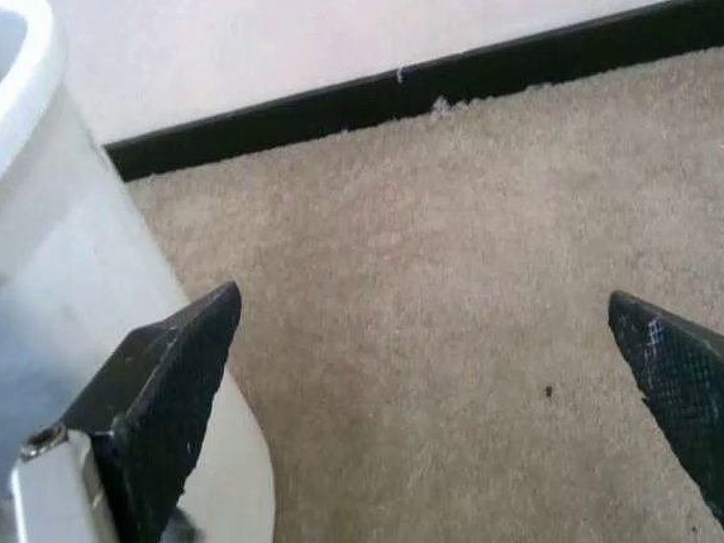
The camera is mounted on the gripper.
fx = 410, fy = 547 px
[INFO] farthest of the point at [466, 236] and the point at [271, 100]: point at [271, 100]
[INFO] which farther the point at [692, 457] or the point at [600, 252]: point at [600, 252]
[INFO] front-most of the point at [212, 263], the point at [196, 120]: point at [212, 263]
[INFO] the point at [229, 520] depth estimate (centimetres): 25.7
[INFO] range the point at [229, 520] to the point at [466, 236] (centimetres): 29.3
